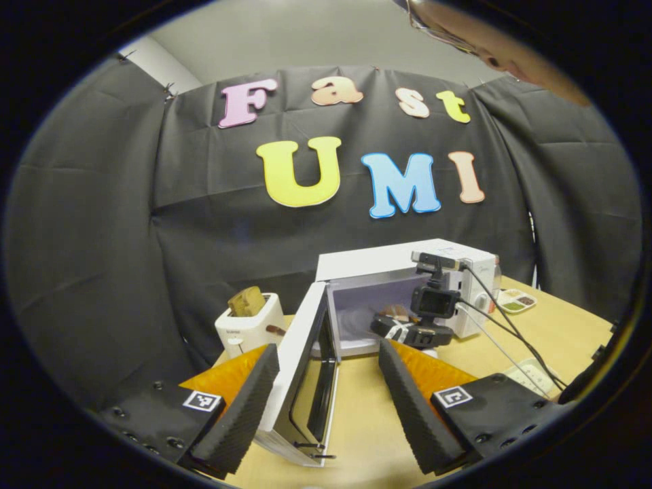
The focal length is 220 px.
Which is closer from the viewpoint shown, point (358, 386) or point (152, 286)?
point (358, 386)

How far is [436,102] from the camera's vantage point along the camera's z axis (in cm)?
89.9

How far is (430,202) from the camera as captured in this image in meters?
0.897

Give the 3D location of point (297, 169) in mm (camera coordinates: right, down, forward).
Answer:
(-118, -353, 844)

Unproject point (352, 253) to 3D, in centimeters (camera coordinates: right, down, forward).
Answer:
(8.0, 3.2, 66.1)

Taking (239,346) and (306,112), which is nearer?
(239,346)

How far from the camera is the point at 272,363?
0.122 m

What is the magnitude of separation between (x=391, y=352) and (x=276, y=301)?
53.8cm

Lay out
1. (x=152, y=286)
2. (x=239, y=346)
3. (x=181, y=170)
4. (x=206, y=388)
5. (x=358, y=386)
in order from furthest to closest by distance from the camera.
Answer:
1. (x=181, y=170)
2. (x=152, y=286)
3. (x=239, y=346)
4. (x=358, y=386)
5. (x=206, y=388)

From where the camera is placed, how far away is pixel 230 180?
2.598ft

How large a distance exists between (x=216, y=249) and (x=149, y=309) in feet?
1.314

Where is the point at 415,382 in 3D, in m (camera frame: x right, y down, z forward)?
(0.044, 0.077, 0.079)

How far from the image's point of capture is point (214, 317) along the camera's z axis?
0.803 m

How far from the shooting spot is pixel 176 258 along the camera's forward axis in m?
0.744

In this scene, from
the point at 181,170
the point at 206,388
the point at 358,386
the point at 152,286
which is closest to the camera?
the point at 206,388

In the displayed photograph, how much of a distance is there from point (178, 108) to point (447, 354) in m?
1.622

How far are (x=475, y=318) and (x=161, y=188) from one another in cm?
124.1

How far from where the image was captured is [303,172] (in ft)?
2.784

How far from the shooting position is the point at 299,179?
2.779 ft

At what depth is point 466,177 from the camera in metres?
0.907

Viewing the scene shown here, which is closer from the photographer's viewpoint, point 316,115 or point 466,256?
point 466,256

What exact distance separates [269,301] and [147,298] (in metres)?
0.518

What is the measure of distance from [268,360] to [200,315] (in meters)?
0.884
